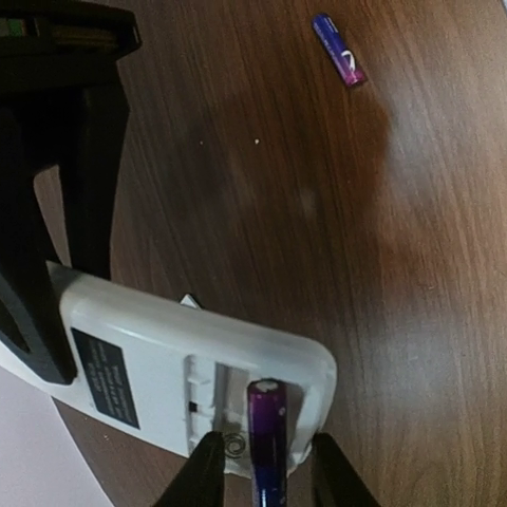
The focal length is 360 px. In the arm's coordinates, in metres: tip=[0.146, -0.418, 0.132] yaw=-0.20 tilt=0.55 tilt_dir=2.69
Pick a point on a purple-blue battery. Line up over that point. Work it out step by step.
Purple-blue battery: pixel (267, 395)
Spot straight below the gripper: (267, 448)
Error right in the picture: about 0.004 m
Error up in the picture: about 0.027 m
Picture right, in the arm's axes = (cos(yaw), sin(yaw)) = (cos(-0.20), sin(-0.20)) = (0.980, -0.199)
Picture up, in the arm's axes = (-sin(yaw), cos(yaw)) = (0.199, 0.980)
Move = error right * picture right + error up * picture up = 0.004 * (0.980, -0.199) + 0.027 * (0.199, 0.980) = (0.009, 0.026) m
Goal = tip + move = (0.146, -0.418) + (0.009, 0.026) = (0.155, -0.392) m
Length of the move = sqrt(0.009^2 + 0.026^2) = 0.028 m
Lined up before the move (within 0.02 m)? 0.028 >= 0.02, so no
